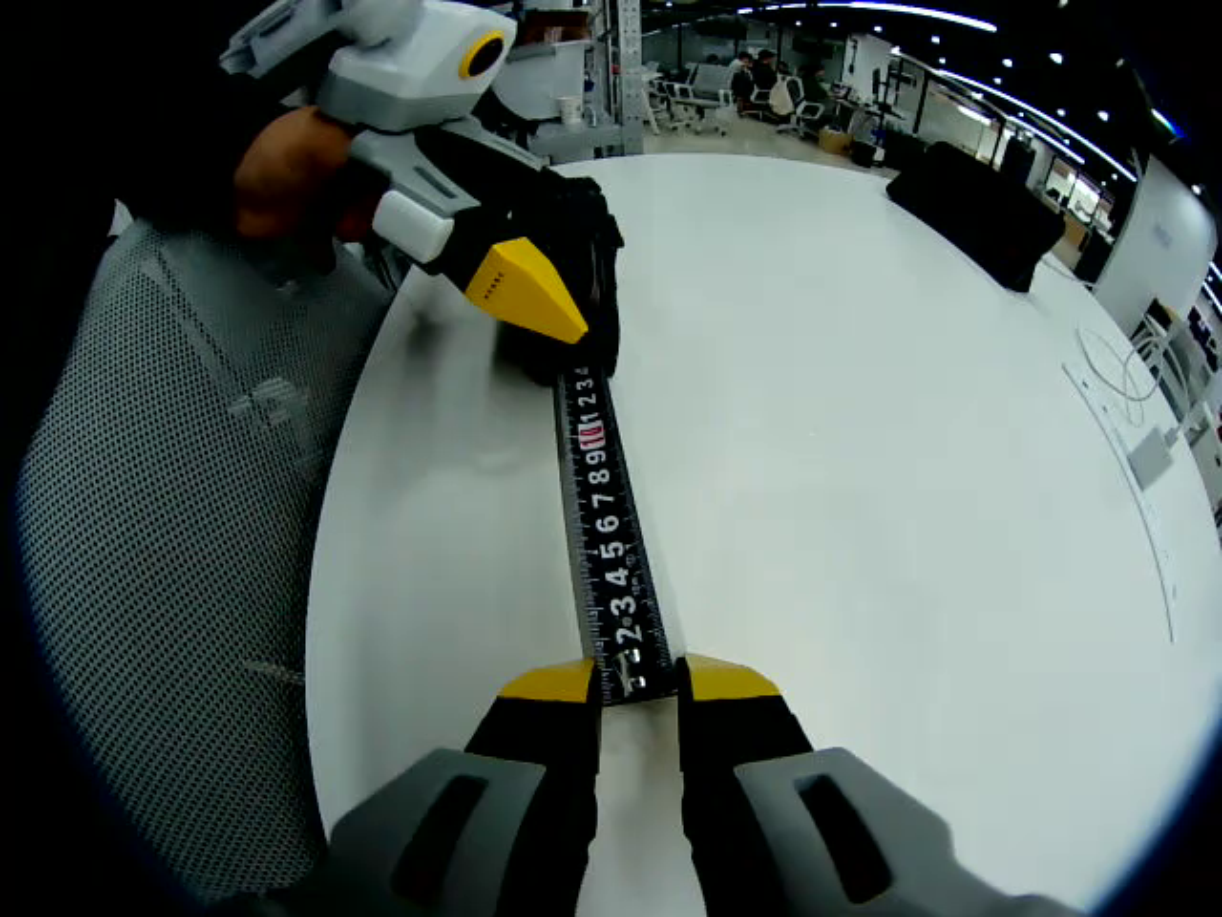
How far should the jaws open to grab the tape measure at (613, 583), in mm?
25 mm.
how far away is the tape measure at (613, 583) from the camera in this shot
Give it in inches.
5.0 in.
